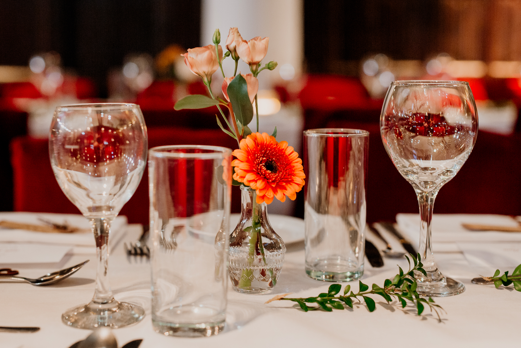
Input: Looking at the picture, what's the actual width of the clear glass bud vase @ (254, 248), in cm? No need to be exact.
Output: 5 cm
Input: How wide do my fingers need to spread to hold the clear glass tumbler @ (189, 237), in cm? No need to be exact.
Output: 6 cm
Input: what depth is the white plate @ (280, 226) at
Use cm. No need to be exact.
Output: 94 cm
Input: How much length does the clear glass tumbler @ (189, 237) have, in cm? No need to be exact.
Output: 15 cm
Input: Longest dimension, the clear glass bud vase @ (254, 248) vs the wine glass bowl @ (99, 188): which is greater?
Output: the wine glass bowl
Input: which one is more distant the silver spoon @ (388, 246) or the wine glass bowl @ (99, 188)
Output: the silver spoon
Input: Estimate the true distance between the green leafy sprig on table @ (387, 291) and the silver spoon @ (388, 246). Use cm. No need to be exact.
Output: 19 cm
